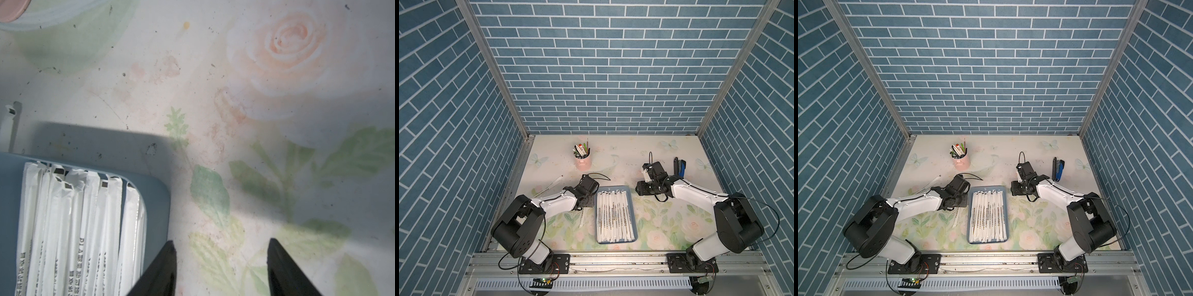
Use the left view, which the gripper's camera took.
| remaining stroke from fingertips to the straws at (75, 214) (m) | 0.06 |
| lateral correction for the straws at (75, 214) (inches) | 6 left |
